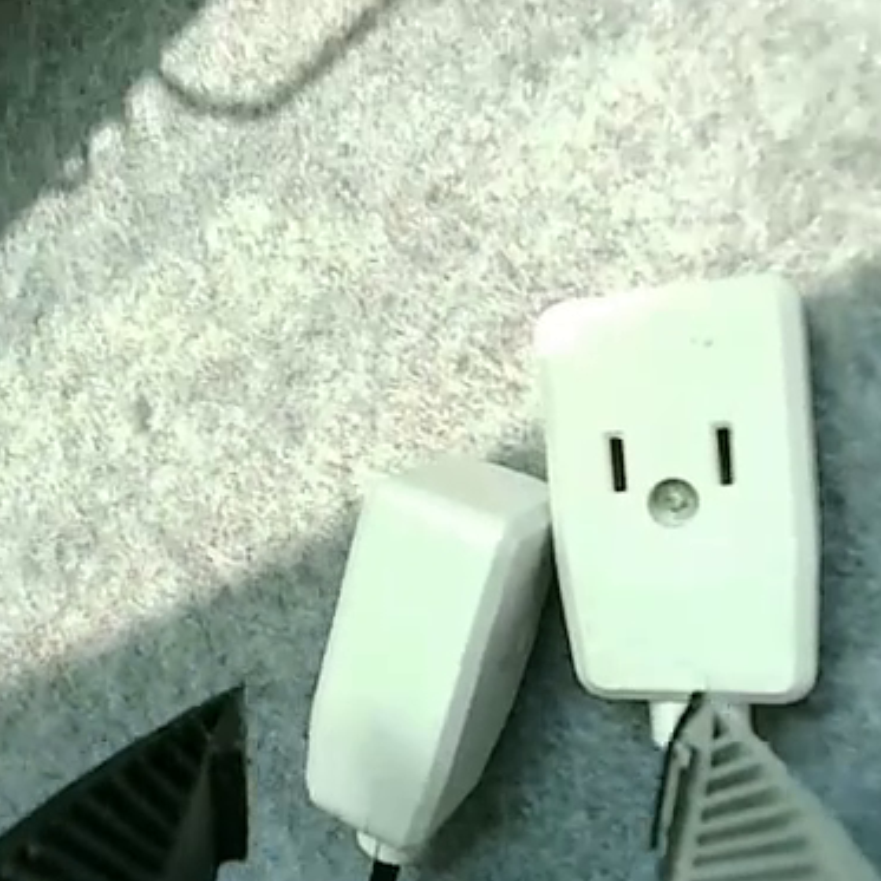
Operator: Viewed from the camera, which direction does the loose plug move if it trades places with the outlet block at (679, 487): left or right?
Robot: right
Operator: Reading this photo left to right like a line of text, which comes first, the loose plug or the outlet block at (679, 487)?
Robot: the loose plug
